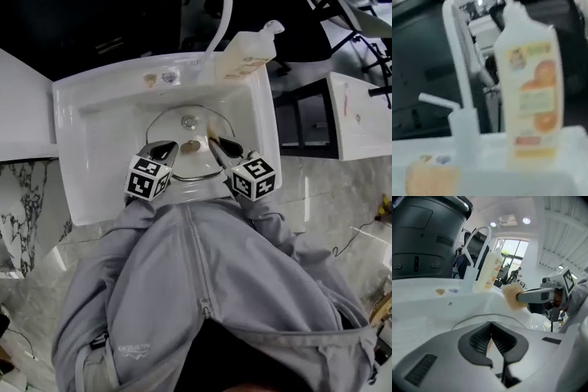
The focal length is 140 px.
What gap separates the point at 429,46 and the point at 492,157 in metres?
0.44

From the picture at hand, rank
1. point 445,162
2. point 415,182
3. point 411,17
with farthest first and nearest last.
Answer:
1. point 411,17
2. point 445,162
3. point 415,182

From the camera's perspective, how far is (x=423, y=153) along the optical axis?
1.082 feet

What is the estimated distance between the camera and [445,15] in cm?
24.7

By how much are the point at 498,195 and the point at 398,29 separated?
63.7cm

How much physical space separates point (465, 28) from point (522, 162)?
1.216ft

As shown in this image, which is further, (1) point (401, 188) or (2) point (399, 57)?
(2) point (399, 57)

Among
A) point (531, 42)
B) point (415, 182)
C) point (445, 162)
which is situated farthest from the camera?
point (445, 162)

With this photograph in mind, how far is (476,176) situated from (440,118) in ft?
1.05

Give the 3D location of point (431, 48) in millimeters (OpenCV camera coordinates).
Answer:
(-200, -196, 487)

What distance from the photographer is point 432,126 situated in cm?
51.2

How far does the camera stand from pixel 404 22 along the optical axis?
45.3cm

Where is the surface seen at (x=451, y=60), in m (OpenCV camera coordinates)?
(-0.134, -0.142, 0.512)

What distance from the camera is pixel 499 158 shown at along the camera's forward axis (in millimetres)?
289

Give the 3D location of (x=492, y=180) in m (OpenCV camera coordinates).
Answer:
(0.018, 0.158, 0.256)

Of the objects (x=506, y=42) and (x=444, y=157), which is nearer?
(x=506, y=42)

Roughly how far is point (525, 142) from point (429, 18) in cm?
51.9

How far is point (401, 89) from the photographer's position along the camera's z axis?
18.81 inches

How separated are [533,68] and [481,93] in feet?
1.22

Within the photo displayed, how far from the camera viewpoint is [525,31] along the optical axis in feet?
0.74

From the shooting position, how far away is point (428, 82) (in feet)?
1.62

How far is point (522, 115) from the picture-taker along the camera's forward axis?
0.25 meters

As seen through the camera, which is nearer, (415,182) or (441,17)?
(415,182)
